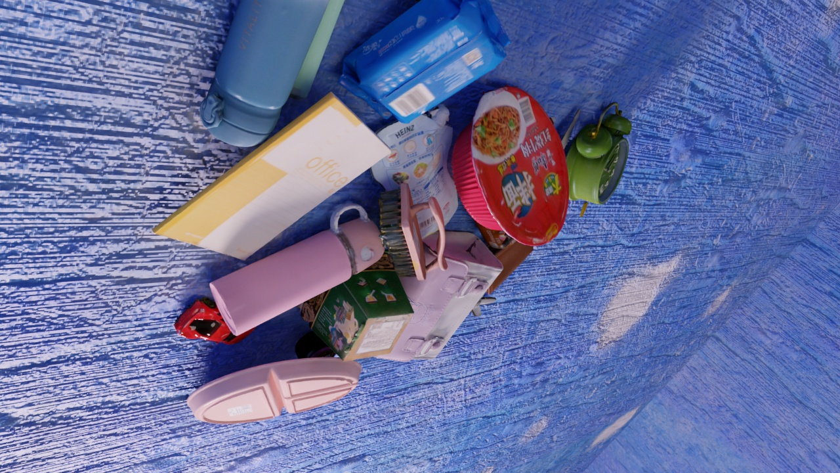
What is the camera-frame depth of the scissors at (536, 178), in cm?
85.5
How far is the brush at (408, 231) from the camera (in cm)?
72.2
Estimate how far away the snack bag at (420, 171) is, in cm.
72.3
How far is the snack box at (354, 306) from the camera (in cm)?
78.5
